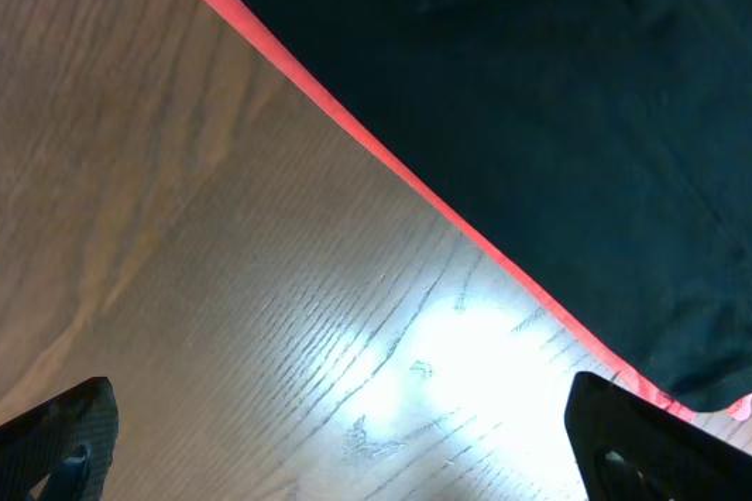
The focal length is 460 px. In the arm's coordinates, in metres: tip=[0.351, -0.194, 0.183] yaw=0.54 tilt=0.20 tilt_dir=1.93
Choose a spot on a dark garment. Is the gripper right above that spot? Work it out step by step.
Dark garment: at (584, 110)
Spot straight below the gripper: (327, 230)
Gap right in the picture ≈ 0.148 m
Gap up in the picture ≈ 0.072 m
Picture right, in the arm's axes = (cos(yaw), sin(yaw)) = (cos(0.54), sin(0.54)) = (0.858, 0.514)
Picture up, in the arm's axes = (-sin(yaw), cos(yaw)) = (-0.514, 0.858)
Move = gap right × picture right + gap up × picture up = 0.148 × (0.858, 0.514) + 0.072 × (-0.514, 0.858) = (0.090, 0.138) m
Target = tip + move = (0.351, -0.194) + (0.090, 0.138) = (0.441, -0.056) m
Distance to move = √(0.090² + 0.138²) = 0.165 m
Lined up (within 0.02 m)? 0.165 ≥ 0.02, so no
